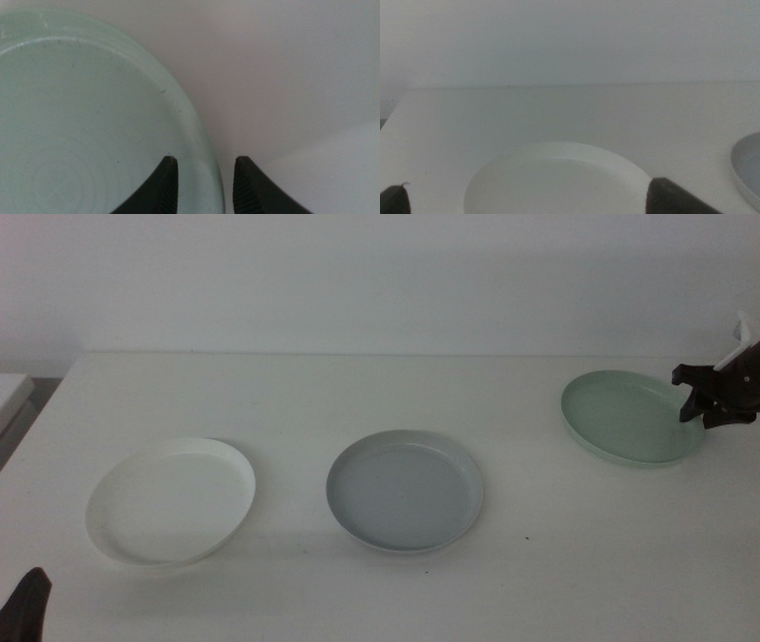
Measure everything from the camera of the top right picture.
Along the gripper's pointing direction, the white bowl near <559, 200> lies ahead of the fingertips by 0.217 m.
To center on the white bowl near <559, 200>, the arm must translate right.
